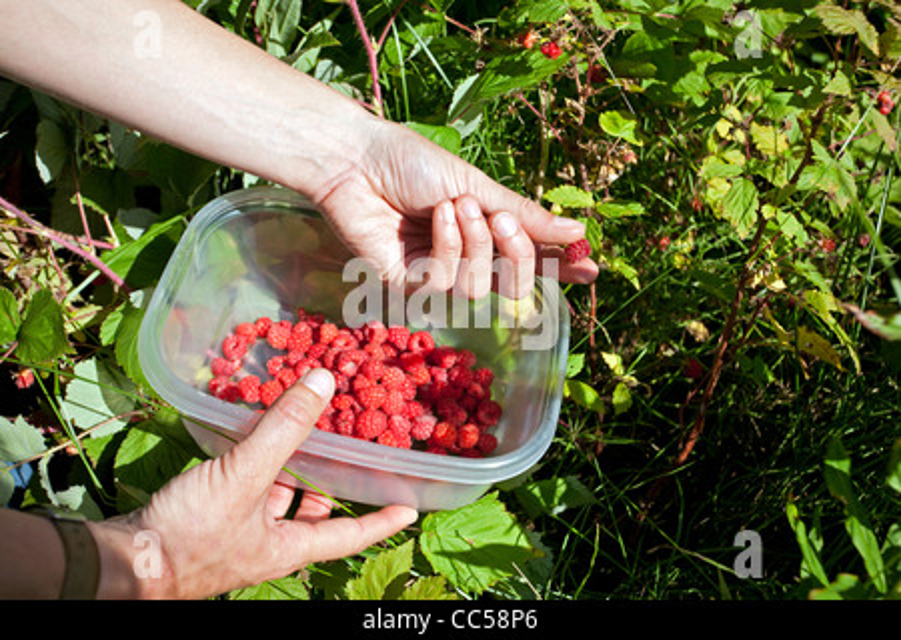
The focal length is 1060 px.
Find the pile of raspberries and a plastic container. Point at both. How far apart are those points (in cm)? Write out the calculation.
Pile of raspberries: at (369, 383), depth ≈ 57.2 cm
Plastic container: at (315, 277), depth ≈ 61.8 cm
Difference across the image ≈ 6.9 cm
Depth difference = 61.8 - 57.2 = 4.6 cm
Straight-line distance = √(difference across the image² + depth difference²) = √(6.9² + 4.6²) = 8.3 cm
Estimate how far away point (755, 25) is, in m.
0.517
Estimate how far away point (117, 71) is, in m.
0.494
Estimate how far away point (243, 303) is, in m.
0.612
